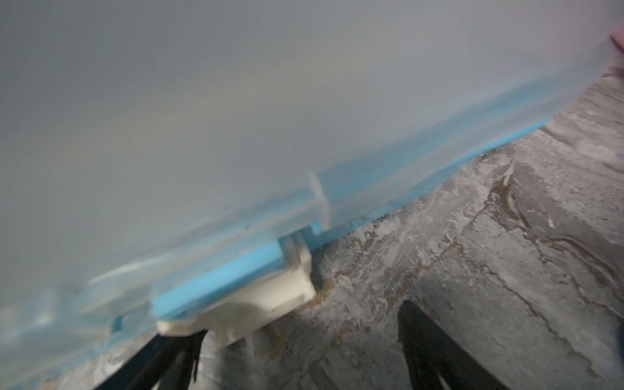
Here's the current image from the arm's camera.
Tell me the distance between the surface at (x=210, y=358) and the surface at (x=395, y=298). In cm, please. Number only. 9.4
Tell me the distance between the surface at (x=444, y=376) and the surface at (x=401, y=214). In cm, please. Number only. 8.0
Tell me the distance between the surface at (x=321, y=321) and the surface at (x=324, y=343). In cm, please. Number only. 0.8
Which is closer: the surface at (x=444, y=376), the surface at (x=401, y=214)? surface at (x=444, y=376)
